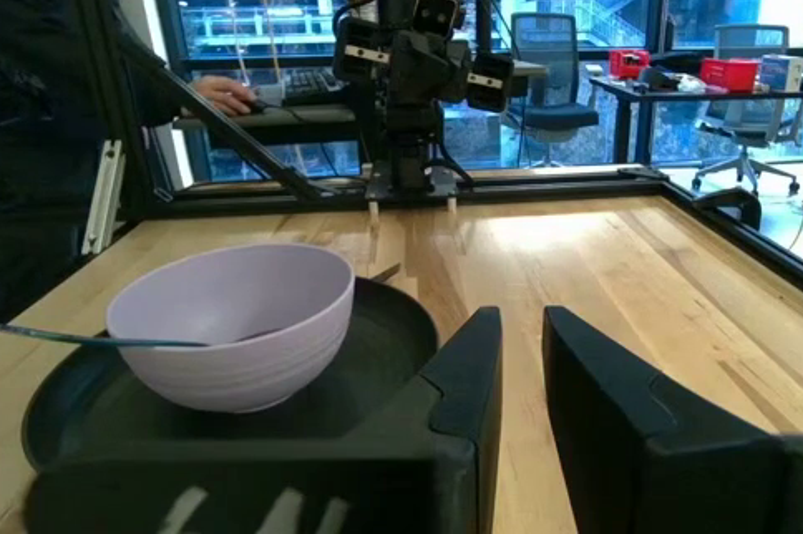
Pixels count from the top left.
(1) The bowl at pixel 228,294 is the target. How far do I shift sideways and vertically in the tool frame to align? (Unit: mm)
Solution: Left by 197 mm, down by 126 mm.
